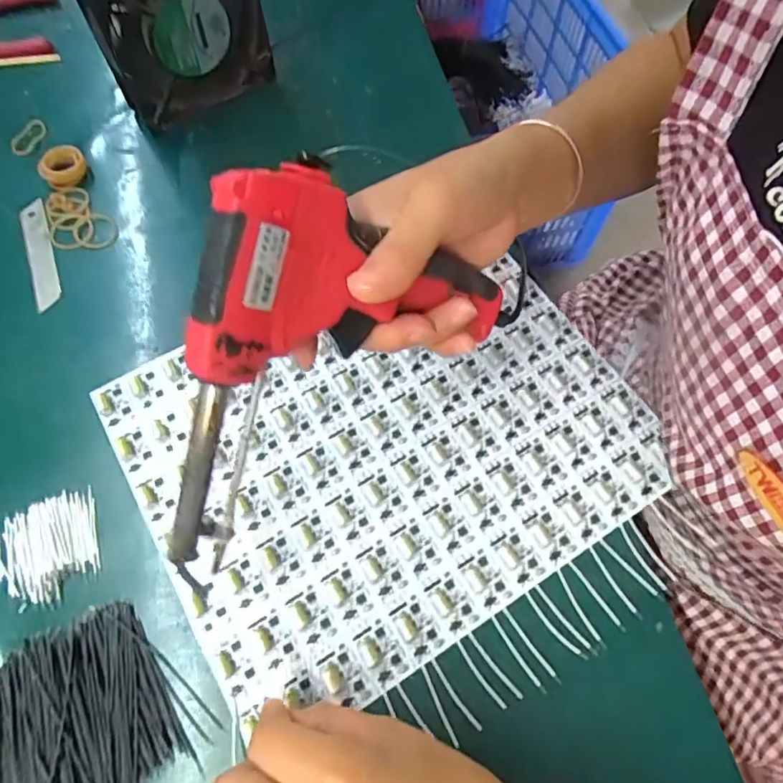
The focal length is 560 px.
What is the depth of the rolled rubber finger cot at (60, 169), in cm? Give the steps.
Opposite edges: (37, 166), (88, 166)
Actual span ~ 4.0 cm
Span in the image = 88 - 37 = 51 px
Distance from the camera = focal length * actual span / span in the image = 560 * 4.0 / 51 = 43.9 cm
